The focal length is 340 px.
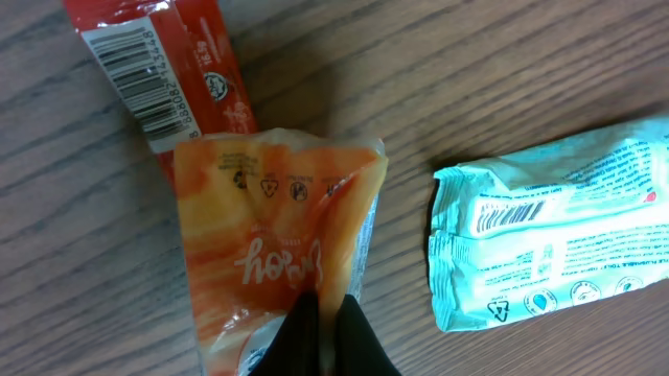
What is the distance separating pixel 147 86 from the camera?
3.65 inches

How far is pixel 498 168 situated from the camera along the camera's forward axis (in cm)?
12.3

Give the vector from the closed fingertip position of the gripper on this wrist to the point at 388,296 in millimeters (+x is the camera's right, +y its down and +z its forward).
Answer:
(25, 13, 54)

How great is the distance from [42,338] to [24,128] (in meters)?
0.071

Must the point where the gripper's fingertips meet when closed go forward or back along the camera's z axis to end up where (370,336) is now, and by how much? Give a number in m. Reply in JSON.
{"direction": "back", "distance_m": 0.027}

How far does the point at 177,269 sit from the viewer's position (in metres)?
0.117

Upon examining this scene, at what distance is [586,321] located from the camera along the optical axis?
203 millimetres

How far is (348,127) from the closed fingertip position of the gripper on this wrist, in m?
0.059

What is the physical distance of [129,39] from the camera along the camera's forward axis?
0.289 feet

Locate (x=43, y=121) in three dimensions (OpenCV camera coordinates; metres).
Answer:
(-0.078, -0.017, 0.090)

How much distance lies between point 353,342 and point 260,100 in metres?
0.073

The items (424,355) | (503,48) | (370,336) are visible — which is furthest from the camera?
(424,355)

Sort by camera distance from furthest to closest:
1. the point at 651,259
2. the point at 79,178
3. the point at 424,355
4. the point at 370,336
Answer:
the point at 424,355, the point at 651,259, the point at 79,178, the point at 370,336

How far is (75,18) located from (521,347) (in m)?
0.244

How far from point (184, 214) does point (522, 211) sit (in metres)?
0.110

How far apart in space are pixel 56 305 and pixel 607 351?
11.99 inches

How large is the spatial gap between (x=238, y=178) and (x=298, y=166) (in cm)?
1.5

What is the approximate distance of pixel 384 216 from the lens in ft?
0.436

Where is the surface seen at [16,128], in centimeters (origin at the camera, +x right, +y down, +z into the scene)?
(-8.4, -1.5, 8.9)

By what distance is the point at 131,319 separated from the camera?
11.8 centimetres

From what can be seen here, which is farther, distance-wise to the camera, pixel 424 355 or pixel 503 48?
pixel 424 355

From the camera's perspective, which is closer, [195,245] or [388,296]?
[195,245]

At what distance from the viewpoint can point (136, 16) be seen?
8.7cm

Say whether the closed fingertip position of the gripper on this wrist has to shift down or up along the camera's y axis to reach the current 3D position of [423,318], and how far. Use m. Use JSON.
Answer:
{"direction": "down", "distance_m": 0.028}

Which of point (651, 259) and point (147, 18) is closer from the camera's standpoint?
point (147, 18)

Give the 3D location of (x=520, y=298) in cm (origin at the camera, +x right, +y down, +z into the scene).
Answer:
(7.7, 4.6, 13.8)

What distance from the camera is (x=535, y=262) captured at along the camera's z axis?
13.2cm
